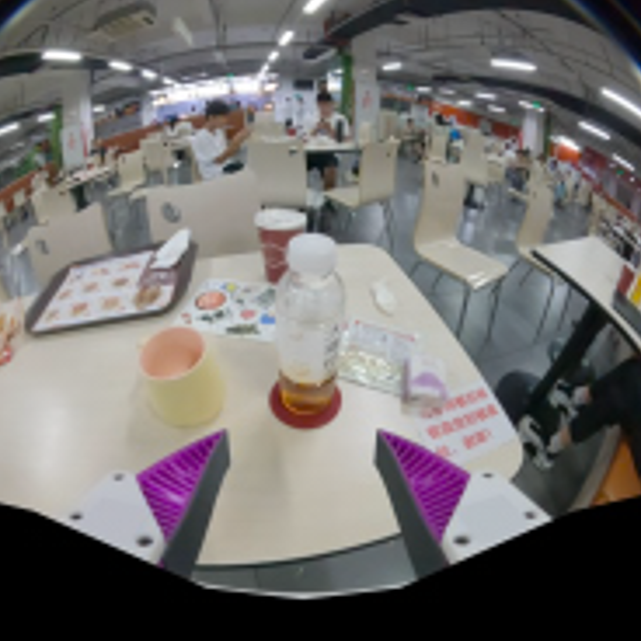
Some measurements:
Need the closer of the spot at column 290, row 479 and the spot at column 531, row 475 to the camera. spot at column 290, row 479
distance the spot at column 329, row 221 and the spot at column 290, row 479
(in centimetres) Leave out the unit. 290.5
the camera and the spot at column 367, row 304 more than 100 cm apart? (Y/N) N
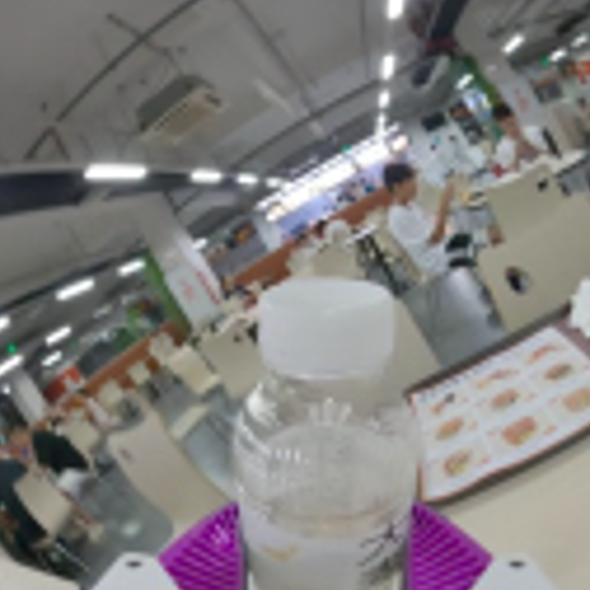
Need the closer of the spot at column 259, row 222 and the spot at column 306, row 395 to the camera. spot at column 306, row 395
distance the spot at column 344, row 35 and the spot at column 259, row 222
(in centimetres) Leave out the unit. 398.0
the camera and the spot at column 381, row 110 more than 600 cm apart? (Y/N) Y
